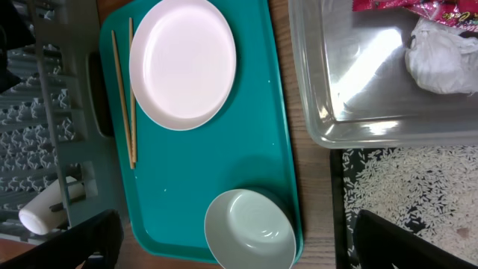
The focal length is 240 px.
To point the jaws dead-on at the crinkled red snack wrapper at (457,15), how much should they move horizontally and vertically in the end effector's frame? 17.7 centimeters right, 7.7 centimeters up
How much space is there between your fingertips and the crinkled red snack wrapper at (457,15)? 24.1 centimeters
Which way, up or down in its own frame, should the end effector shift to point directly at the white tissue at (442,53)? Up
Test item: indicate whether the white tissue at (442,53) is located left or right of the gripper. Right
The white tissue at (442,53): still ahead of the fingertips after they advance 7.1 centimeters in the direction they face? Yes
